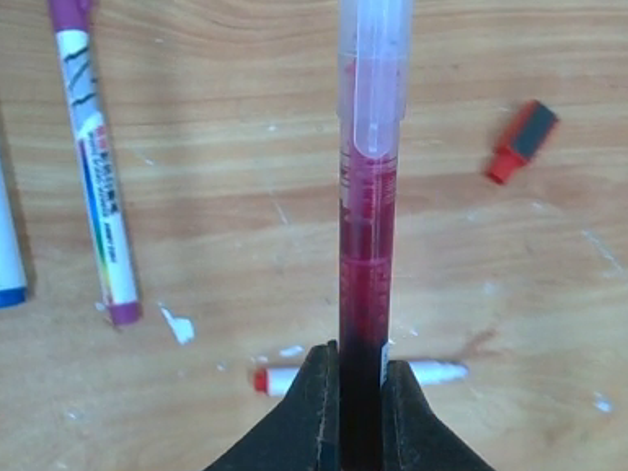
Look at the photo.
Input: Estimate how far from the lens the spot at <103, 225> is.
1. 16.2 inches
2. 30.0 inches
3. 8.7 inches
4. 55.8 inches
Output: 3
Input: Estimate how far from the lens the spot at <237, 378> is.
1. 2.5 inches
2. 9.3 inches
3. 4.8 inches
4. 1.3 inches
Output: 2
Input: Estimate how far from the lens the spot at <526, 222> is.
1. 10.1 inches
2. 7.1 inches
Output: 1
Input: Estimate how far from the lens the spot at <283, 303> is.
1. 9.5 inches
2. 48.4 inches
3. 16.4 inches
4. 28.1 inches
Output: 1
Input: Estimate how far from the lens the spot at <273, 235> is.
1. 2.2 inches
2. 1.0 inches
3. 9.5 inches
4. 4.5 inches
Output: 3
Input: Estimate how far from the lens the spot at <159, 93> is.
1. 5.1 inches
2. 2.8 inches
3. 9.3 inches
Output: 3
